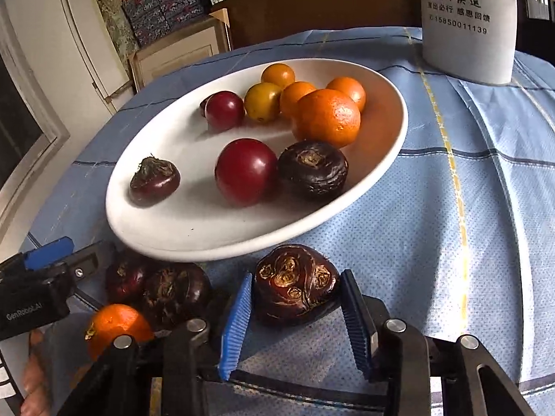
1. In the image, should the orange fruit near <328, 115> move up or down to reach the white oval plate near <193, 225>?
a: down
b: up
a
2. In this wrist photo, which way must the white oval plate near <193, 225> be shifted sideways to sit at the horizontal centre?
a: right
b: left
a
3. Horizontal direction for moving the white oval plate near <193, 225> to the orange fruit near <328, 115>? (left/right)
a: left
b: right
b
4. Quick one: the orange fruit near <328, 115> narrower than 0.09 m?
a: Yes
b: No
a
